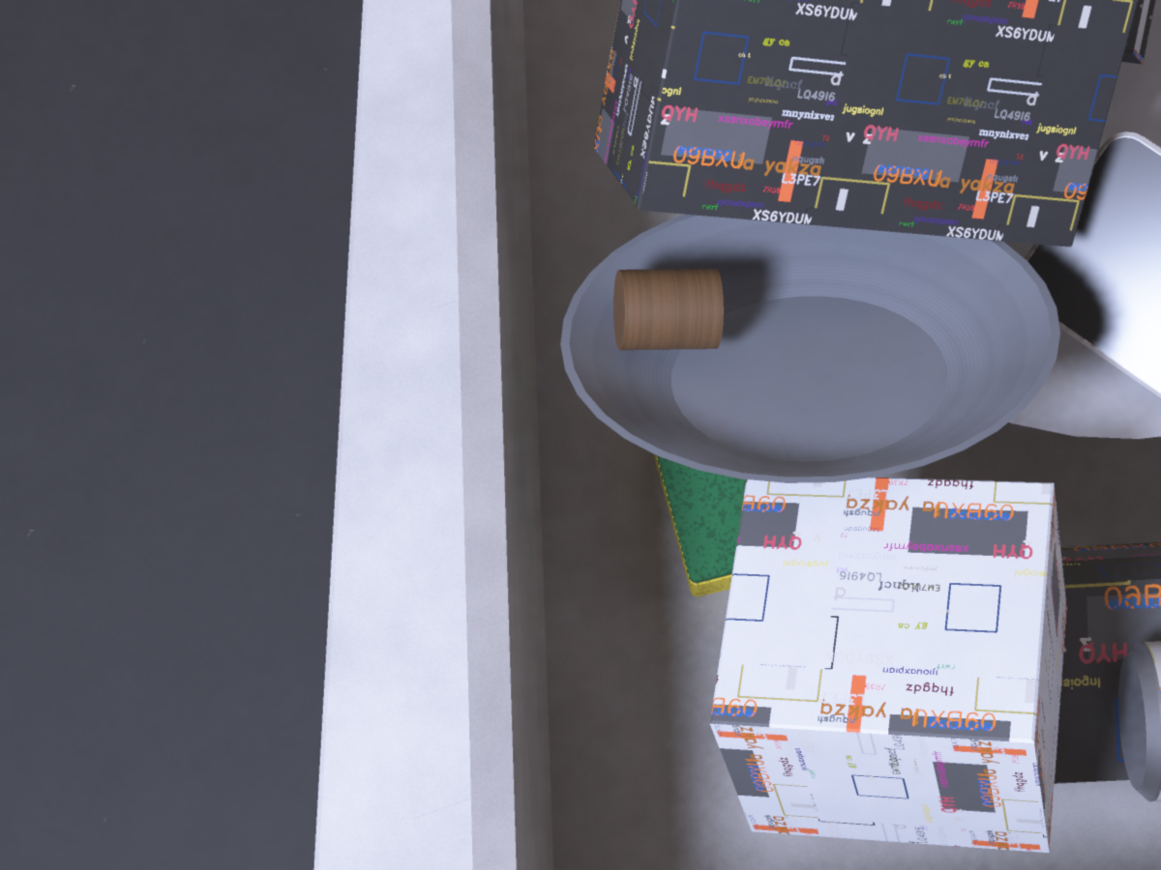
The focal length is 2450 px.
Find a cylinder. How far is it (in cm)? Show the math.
Position in the image: (668, 309)
Edge pixels: (613, 309), (723, 309)
Span in pixels = 723 − 613 = 110 px
True span ≈ 3.7 cm
Depth = focal length × true span ÷ span in pixels = 2450 × 3.7 ÷ 110 = 82.4 cm
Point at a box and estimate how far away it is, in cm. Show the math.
Position in the image: (895, 661)
Edge pixels: (876, 839), (901, 478)
Span in pixels = √((901 − 876)² + (839 − 478)²) = 362 px
True span ≈ 12.0 cm
Depth = focal length × true span ÷ span in pixels = 2450 × 12.0 ÷ 362 = 81.2 cm
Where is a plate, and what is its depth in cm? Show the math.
Position in the image: (819, 349)
Edge pixels: (562, 334), (1048, 375)
Span in pixels = √((1048 − 562)² + (375 − 334)²) = 488 px
True span ≈ 16.4 cm
Depth = focal length × true span ÷ span in pixels = 2450 × 16.4 ÷ 488 = 82.3 cm
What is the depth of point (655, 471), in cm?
96.3
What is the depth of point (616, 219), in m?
0.996
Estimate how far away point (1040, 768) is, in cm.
74.6
